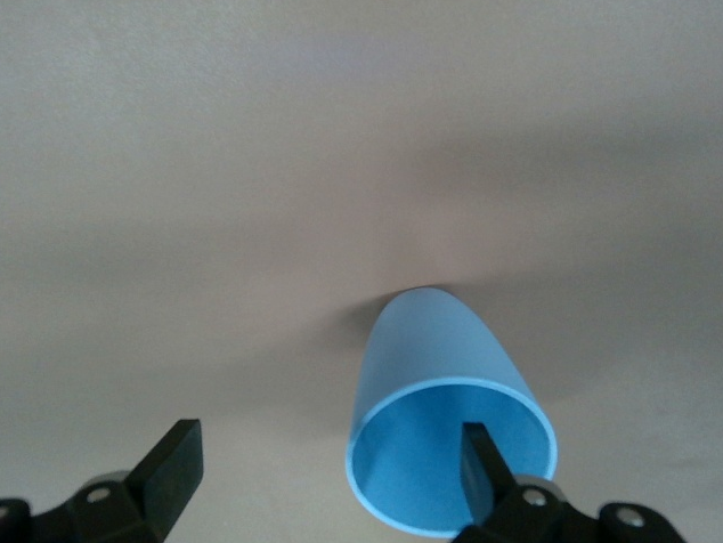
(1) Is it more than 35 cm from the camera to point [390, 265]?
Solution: No
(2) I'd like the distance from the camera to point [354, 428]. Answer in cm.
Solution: Approx. 15.3 cm
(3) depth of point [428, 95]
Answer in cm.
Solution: Approx. 20.9 cm
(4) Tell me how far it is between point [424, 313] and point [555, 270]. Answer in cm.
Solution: Approx. 8.6 cm
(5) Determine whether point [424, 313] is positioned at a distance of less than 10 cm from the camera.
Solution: No
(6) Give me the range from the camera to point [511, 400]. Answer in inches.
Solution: Approx. 7.2 in
